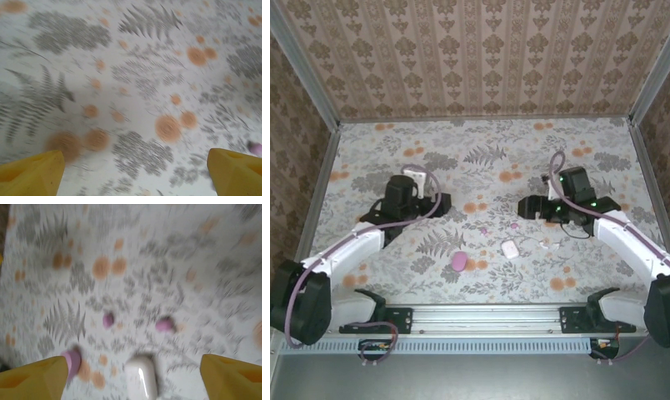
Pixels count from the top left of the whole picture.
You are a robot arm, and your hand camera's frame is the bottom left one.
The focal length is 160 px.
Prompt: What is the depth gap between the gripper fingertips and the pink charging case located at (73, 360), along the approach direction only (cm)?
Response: That'd be 14.6 cm.

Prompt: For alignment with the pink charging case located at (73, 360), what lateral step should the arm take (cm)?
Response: About 10.6 cm left, I think.

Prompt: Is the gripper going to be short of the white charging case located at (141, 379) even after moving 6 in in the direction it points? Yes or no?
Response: no

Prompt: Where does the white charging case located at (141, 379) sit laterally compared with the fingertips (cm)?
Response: It's 1.2 cm right.

